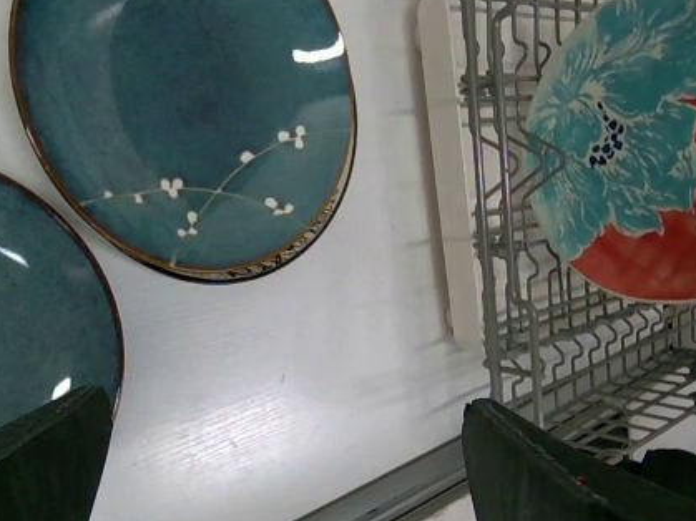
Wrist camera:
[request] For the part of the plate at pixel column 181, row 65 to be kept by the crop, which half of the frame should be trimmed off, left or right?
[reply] right
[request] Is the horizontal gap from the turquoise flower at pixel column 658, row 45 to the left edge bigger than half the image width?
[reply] yes
